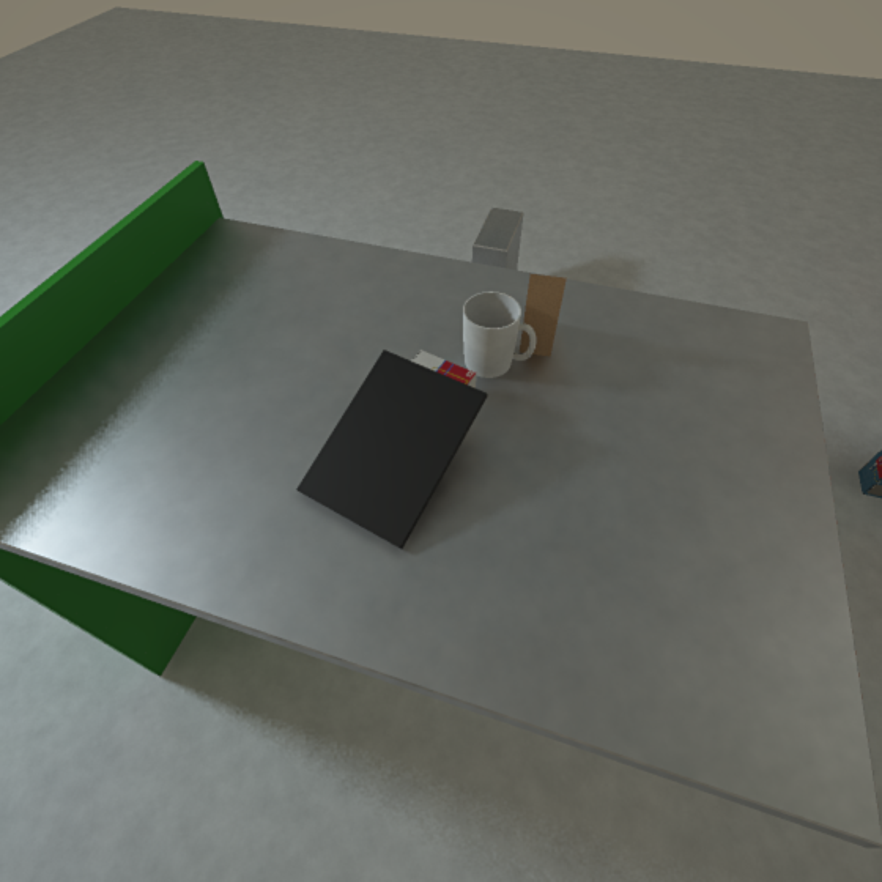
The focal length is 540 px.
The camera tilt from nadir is 38°.
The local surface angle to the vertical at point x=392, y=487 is 70°.
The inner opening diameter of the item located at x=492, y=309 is 3.3 in.
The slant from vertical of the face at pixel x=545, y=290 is 0°.
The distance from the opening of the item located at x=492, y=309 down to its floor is 3.9 in.
